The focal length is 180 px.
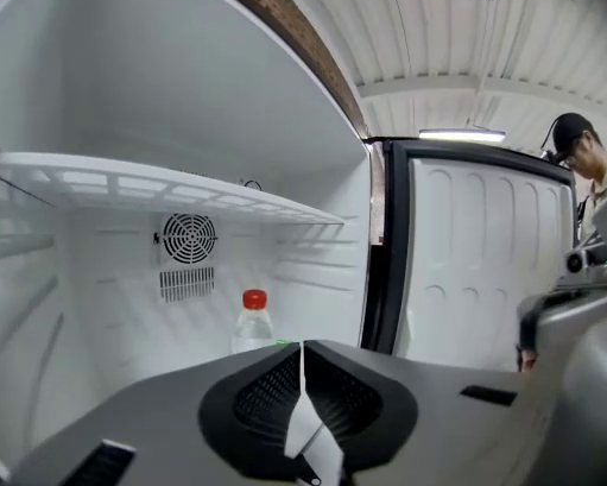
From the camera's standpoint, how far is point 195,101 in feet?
0.48

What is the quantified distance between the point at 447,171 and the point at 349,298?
24.6 cm

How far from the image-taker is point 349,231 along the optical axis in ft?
0.91

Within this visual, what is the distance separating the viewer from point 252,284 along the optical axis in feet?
1.13

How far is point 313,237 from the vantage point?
0.31 metres

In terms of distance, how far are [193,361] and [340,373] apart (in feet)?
0.96

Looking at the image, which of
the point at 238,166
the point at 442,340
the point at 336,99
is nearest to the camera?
the point at 336,99

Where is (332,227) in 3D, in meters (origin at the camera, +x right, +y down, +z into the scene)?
(0.047, -0.025, 0.291)

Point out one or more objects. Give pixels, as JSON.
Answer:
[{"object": "open fridge", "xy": [48, 310]}]

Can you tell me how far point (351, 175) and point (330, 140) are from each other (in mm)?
63

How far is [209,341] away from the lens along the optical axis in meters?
0.27

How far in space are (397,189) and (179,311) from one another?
0.37 meters

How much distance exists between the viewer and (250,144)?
0.25m

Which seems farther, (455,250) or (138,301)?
(455,250)

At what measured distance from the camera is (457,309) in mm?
208

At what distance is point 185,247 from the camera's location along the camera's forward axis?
23.2cm

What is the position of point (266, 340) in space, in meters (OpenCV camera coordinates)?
(-0.044, 0.119, 0.198)

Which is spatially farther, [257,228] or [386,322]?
[257,228]
